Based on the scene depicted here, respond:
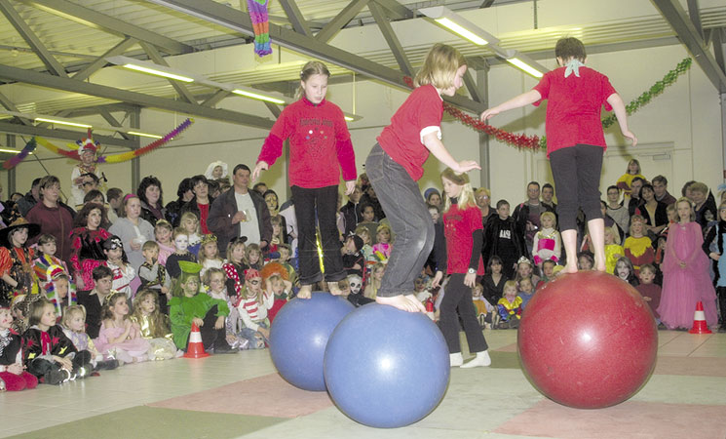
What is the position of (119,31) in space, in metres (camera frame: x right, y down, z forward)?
(-5.27, -4.06, 15.86)

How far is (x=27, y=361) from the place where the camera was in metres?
6.78

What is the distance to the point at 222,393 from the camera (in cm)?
582

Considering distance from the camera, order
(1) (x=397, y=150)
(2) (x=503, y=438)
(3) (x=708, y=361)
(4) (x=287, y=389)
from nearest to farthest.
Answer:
(2) (x=503, y=438)
(1) (x=397, y=150)
(4) (x=287, y=389)
(3) (x=708, y=361)

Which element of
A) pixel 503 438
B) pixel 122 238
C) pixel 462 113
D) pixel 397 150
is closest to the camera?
pixel 503 438

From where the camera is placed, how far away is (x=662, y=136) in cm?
1600

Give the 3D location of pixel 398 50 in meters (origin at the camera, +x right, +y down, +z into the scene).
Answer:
(0.69, -3.32, 14.41)

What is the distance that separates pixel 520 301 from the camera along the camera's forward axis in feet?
36.8

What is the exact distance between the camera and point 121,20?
52.0 ft

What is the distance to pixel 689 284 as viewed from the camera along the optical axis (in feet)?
33.2

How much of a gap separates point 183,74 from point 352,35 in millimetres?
3896

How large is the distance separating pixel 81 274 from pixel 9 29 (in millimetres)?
10856

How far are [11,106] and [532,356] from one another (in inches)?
702

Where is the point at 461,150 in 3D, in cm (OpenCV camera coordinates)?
(245, -171, 1825)

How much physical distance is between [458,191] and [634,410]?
281 centimetres

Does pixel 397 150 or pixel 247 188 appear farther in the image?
pixel 247 188

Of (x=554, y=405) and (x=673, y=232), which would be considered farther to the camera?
(x=673, y=232)

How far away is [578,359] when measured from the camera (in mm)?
4598

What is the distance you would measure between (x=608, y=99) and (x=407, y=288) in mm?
2267

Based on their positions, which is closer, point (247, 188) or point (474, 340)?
point (474, 340)

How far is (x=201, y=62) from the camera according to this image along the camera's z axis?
57.0ft

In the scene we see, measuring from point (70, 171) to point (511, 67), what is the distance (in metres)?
14.5

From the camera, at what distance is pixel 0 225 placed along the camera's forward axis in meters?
8.30
